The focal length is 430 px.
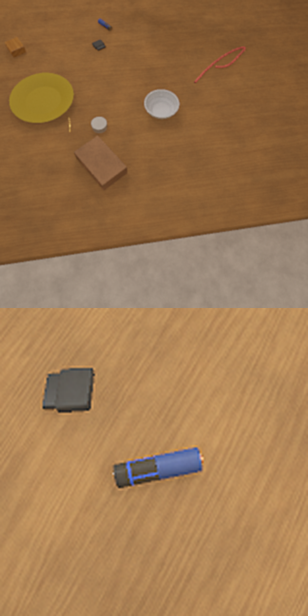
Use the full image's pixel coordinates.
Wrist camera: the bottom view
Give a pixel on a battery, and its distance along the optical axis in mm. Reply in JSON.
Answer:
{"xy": [157, 467], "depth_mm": 239}

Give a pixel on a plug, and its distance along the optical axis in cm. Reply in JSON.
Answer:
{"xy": [68, 390], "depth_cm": 27.1}

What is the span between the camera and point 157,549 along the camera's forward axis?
0.24 metres

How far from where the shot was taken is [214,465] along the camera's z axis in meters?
0.25

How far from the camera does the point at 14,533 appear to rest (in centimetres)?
24.9

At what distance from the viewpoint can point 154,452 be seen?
25.8cm

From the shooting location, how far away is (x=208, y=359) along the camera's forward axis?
0.915 ft

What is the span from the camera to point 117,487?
25.3cm
